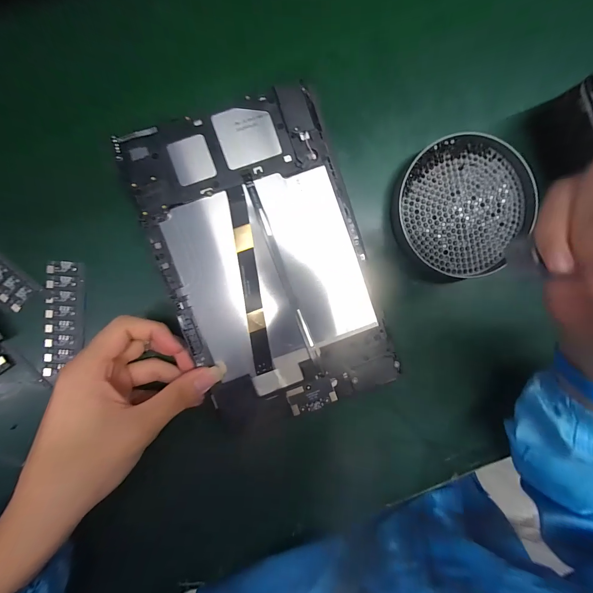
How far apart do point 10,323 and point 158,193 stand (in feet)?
0.557

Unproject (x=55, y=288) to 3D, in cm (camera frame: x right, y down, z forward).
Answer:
(-20.1, -0.7, 24.9)

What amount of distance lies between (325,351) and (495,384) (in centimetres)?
16.3

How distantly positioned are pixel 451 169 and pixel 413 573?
33.7cm

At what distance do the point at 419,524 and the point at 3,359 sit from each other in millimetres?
383

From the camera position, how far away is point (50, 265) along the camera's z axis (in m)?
0.245

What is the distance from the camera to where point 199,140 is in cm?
22.3

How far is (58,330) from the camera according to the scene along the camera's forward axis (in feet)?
0.824

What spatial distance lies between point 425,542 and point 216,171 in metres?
0.349

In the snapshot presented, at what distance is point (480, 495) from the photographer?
0.391 metres

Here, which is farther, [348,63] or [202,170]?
[348,63]

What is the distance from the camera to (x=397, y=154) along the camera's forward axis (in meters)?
0.261

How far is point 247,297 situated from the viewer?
0.231 meters

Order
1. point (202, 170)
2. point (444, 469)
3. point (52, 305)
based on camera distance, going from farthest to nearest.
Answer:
1. point (444, 469)
2. point (52, 305)
3. point (202, 170)

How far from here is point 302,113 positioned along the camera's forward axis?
8.85 inches

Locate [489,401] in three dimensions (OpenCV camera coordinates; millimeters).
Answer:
(175, 95, 270)

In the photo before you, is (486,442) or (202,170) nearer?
(202,170)

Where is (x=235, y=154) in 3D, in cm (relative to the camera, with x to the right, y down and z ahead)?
(-4.6, -10.8, 22.6)

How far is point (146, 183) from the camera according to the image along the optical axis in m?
0.221

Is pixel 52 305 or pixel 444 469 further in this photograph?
pixel 444 469

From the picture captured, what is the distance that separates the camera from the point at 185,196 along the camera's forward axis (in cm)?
22.7

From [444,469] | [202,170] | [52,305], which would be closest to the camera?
[202,170]

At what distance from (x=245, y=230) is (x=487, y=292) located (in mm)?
213
